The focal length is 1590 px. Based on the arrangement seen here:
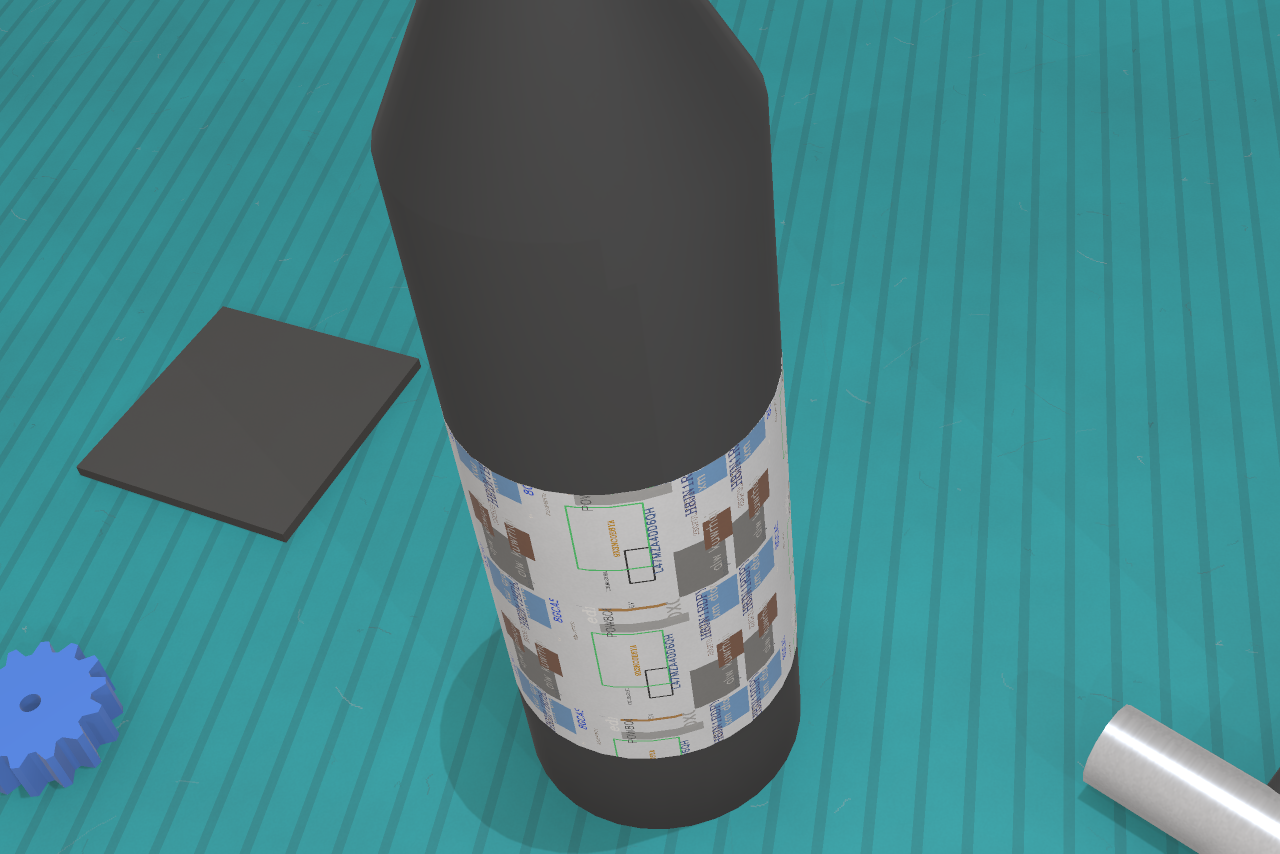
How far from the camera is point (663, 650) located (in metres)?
0.421

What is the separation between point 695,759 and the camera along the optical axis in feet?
1.514

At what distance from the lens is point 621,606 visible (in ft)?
1.333

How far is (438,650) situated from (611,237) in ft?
0.844

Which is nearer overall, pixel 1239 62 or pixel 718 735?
pixel 718 735

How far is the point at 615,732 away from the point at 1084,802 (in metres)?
0.146

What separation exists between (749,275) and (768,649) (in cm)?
13.6

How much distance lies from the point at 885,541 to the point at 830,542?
0.063 ft

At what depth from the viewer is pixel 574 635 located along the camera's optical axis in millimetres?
420

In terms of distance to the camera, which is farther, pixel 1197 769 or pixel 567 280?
pixel 1197 769

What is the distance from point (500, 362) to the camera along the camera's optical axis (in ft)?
1.149

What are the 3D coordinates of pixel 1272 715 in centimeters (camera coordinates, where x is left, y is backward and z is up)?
(-19.6, -49.2, -8.9)

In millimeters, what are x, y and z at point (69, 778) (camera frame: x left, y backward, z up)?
(186, -518, -114)

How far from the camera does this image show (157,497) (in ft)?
1.980

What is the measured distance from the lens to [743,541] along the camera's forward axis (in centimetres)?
40.7

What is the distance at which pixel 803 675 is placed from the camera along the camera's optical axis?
520 millimetres

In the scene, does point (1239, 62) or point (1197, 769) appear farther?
point (1239, 62)
